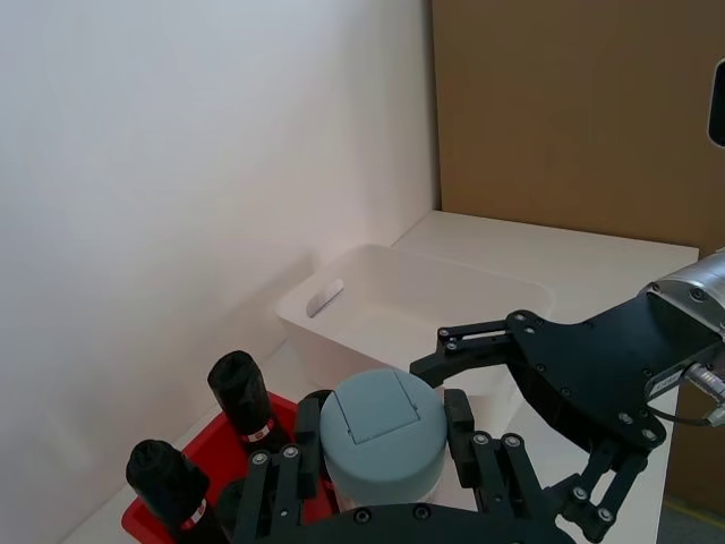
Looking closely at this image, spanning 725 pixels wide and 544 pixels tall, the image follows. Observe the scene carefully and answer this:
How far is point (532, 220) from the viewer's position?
88.5 centimetres

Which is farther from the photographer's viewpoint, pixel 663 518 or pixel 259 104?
pixel 663 518

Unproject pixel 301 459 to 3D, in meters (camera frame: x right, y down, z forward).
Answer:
(-0.023, 0.070, 0.161)

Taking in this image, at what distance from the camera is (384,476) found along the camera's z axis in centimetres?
16.5

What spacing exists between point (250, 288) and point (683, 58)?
69.8 centimetres

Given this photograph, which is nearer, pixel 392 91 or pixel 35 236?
pixel 35 236

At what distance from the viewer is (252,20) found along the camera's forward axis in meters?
0.520

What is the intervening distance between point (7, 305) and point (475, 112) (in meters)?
0.767

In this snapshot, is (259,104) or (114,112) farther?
(259,104)

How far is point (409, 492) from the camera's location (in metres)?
0.168

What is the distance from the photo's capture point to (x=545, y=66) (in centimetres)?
74.1

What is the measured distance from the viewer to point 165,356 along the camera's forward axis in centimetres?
51.9

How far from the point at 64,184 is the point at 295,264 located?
330 millimetres

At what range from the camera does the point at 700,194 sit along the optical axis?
70.8cm

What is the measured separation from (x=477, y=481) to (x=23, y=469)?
456mm

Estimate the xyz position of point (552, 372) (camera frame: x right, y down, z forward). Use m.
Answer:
(0.089, 0.051, 0.212)

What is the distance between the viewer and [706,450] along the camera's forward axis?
94.2 cm

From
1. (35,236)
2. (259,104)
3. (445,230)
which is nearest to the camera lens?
(35,236)

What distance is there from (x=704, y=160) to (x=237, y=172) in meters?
0.697

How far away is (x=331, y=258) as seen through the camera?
74.1cm

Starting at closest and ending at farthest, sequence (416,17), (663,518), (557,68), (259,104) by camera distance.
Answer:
1. (259,104)
2. (557,68)
3. (416,17)
4. (663,518)

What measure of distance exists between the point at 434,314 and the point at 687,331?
1.402 ft

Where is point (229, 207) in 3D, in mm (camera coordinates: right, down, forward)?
(-167, -71, 551)
